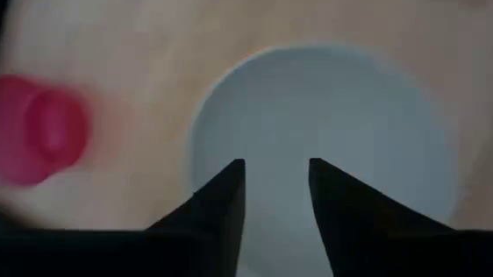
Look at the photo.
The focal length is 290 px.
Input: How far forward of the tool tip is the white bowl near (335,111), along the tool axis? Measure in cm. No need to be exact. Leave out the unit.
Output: 14
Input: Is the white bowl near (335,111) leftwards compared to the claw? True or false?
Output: false
